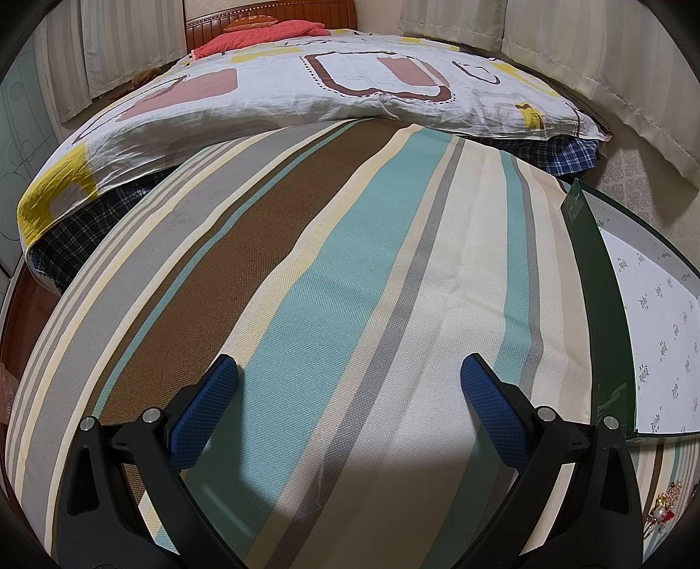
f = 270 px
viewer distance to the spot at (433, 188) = 19.1 centimetres
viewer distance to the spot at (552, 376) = 10.5 centimetres
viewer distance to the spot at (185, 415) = 6.5 centimetres
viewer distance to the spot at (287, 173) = 20.3 centimetres
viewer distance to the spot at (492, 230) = 16.5 centimetres
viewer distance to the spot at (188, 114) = 23.9 centimetres
